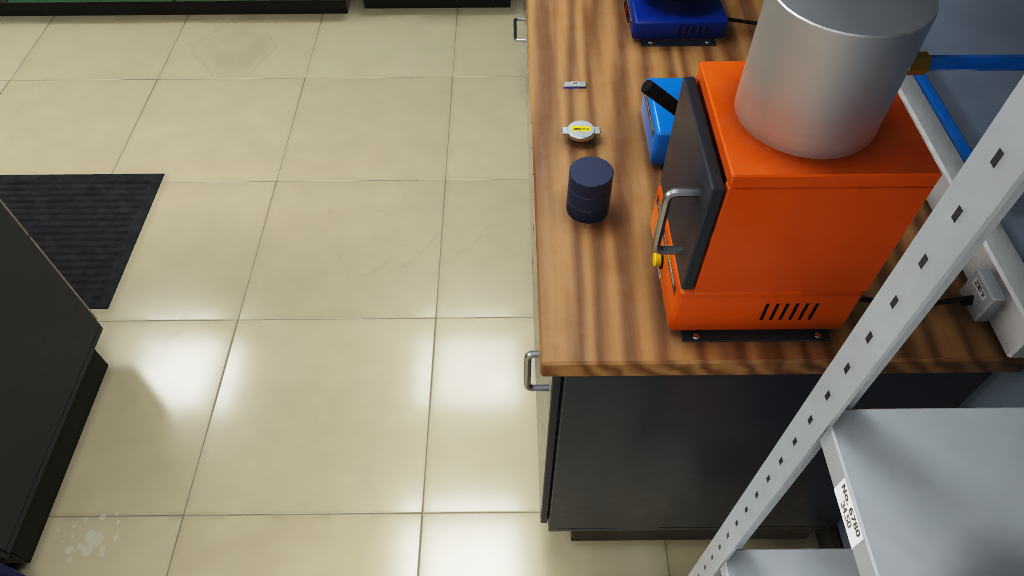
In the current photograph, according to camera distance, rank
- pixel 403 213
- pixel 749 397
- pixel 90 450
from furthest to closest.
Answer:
pixel 403 213 > pixel 90 450 > pixel 749 397

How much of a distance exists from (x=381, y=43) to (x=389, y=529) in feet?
6.889

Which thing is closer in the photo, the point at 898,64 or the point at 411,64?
the point at 898,64

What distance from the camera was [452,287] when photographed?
87.61 inches

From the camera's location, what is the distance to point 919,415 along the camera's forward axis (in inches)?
26.97

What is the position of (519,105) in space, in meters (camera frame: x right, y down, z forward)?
(0.029, -0.716, 2.775)

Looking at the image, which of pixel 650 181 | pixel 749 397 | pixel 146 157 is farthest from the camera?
pixel 146 157

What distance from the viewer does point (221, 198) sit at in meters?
2.467

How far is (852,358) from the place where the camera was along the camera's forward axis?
0.627 meters

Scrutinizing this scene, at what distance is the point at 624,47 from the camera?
1.504 meters

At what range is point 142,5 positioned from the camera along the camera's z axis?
3133mm

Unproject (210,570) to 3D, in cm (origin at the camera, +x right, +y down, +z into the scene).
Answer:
(-72.5, 67.9, 170.1)

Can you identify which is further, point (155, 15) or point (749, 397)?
point (155, 15)

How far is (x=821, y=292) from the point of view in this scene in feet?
3.220

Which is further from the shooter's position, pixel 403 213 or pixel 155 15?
pixel 155 15

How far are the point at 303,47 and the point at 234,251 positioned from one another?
3.757ft

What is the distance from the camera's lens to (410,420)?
1.943m

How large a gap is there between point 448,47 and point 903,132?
7.999 ft

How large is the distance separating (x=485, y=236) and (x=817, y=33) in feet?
5.560

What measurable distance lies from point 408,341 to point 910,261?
1.689 meters

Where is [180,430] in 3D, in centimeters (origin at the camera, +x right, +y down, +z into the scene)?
(-90.3, 38.8, 192.6)

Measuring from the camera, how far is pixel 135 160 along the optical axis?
2.590 meters

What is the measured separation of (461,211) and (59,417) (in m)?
1.304
